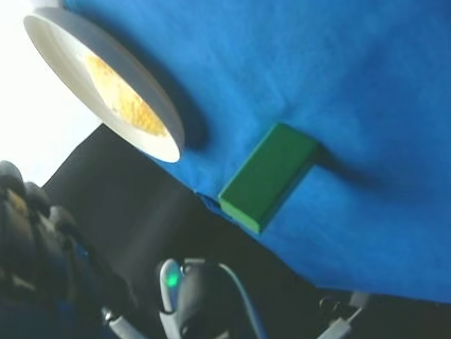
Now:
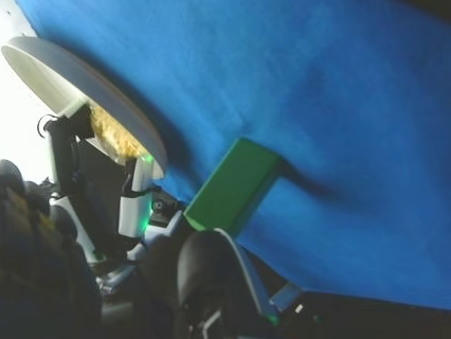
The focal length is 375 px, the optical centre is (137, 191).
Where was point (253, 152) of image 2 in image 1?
[292, 136]
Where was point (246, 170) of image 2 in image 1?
[284, 154]
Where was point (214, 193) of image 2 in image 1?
[251, 175]
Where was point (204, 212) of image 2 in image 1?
[241, 194]
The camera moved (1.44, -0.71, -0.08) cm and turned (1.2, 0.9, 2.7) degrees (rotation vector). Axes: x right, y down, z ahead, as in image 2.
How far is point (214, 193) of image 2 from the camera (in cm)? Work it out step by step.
Same point in image 1: (251, 175)
Lens distortion: small
Corrected for the turn = (251, 175) rotated by (-1.2, -0.9, -2.7) degrees = (244, 178)
Shift in x = 244 − 214 = 30 px
Pixels from centre = 244 − 137 = 107 px
Depth = (focal length × move right − pixels from centre × move ahead) / shift = (375 × 1.44 − 107 × (-0.08)) / 30 = (540 − (-8.56)) / 30 = 548.56 / 30 = 18.3 cm
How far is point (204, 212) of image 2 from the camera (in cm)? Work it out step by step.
Same point in image 1: (241, 194)
Lens distortion: small
Corrected for the turn = (241, 194) rotated by (-1.2, -0.9, -2.7) degrees = (235, 197)
Shift in x = 235 − 204 = 31 px
Pixels from centre = 235 − 137 = 98 px
Depth = (focal length × move right − pixels from centre × move ahead) / shift = (375 × 1.44 − 98 × (-0.08)) / 31 = (540 − (-7.84)) / 31 = 547.84 / 31 = 17.7 cm
